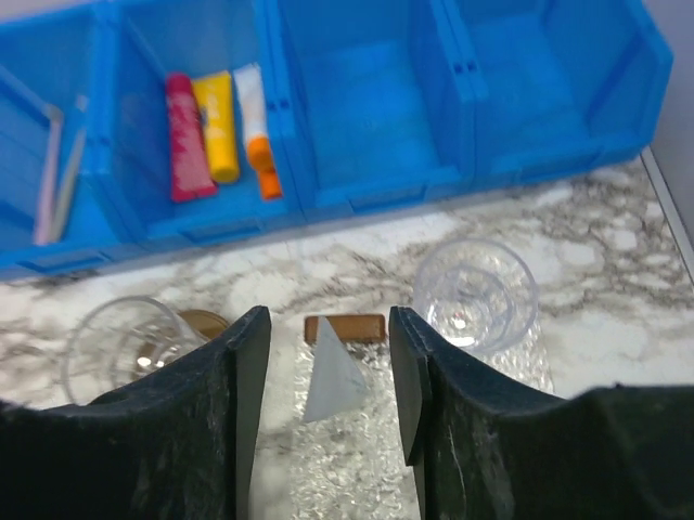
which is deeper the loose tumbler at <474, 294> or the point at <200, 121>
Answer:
Of the loose tumbler at <474, 294> and the point at <200, 121>, the one sitting further away is the point at <200, 121>.
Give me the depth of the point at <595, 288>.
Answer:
The range from the camera to the point at <595, 288> is 37.4 cm.
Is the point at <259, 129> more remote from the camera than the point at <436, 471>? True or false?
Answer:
True.
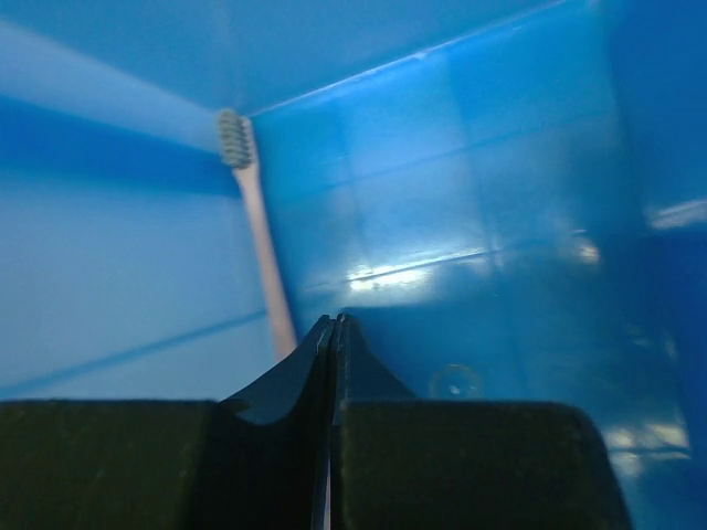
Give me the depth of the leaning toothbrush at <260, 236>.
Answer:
The range from the camera to the leaning toothbrush at <260, 236> is 15.5 cm.
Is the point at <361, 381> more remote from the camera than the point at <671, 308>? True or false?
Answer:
False.
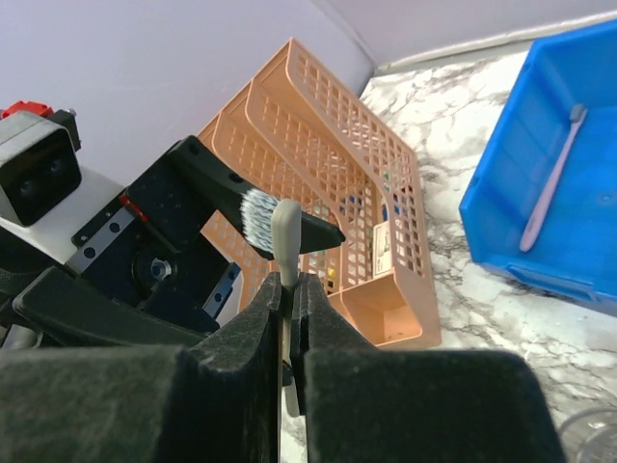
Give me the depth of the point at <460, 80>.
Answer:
The range from the camera to the point at <460, 80> is 62.2 cm.
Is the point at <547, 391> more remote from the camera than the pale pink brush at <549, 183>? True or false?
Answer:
False.
